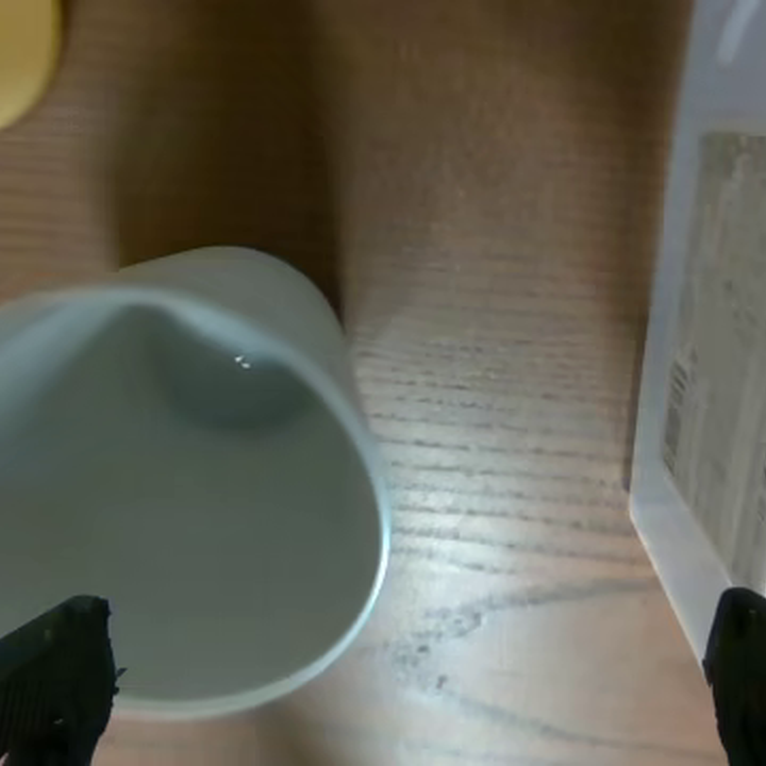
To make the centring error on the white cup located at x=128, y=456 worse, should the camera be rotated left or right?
Right.
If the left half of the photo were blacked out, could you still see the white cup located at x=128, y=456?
No.
